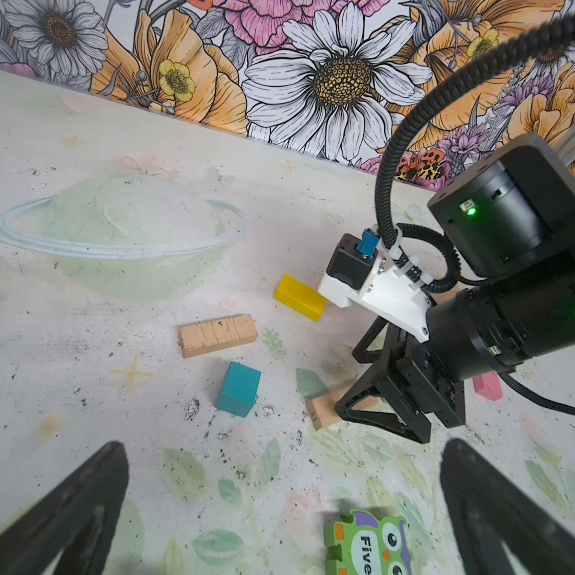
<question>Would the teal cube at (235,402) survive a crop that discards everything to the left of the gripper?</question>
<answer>No</answer>
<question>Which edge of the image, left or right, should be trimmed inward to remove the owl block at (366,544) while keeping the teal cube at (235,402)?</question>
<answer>Right</answer>
